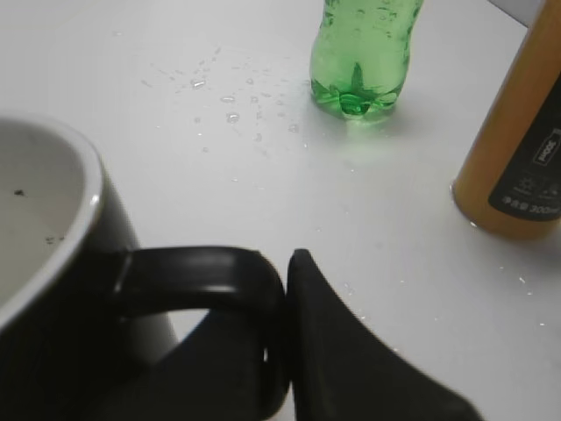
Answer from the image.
| range to the spot at x=216, y=352 | 7.3 cm |
| deeper of the spot at x=162, y=284 and the spot at x=259, y=41 | the spot at x=259, y=41 |
| further back: the spot at x=486, y=392 or the spot at x=403, y=286 | the spot at x=403, y=286 |
| the spot at x=28, y=211 depth (from camera) | 12.0 cm |
| the spot at x=316, y=339 z-depth | 7.7 cm |
